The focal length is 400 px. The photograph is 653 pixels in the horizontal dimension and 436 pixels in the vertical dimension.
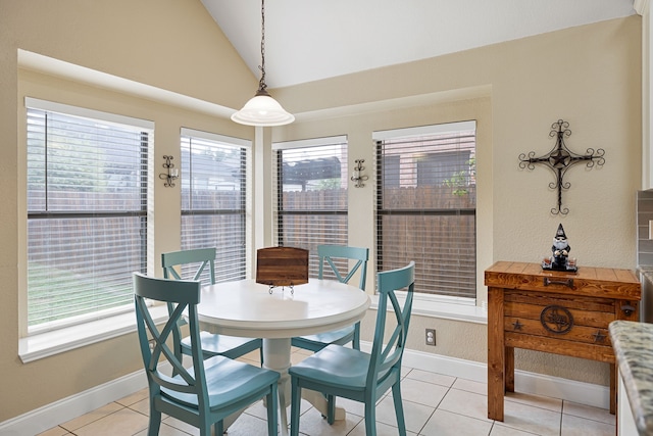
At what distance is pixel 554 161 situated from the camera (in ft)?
8.69

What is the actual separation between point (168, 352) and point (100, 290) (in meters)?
1.57

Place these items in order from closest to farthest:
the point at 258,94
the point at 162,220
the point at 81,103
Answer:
the point at 258,94 → the point at 81,103 → the point at 162,220

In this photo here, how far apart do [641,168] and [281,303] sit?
2.30 meters

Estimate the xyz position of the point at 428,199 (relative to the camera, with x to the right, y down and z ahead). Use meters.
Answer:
(0.88, -0.16, 3.47)

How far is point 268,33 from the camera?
130 inches

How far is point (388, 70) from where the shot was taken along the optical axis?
325cm

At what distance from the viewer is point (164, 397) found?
5.86 feet

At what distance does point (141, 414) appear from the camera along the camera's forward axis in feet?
8.32

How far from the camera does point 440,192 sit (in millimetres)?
3416

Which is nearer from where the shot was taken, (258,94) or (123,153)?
(258,94)

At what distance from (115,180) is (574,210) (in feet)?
10.7

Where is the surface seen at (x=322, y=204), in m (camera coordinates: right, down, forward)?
(-0.04, -0.13, 4.00)

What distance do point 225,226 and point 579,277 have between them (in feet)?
9.68

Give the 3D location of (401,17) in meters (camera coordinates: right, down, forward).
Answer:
(0.54, -1.43, 2.86)

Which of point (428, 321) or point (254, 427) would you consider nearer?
point (254, 427)

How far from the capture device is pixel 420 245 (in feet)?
11.6

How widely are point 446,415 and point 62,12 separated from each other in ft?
11.1

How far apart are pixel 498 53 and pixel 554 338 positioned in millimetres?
1923

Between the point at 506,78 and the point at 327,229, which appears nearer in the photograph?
the point at 506,78

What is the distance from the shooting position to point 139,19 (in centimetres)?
276

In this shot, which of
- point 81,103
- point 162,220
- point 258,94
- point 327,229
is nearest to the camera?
point 258,94

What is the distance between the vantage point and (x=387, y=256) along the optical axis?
12.1ft
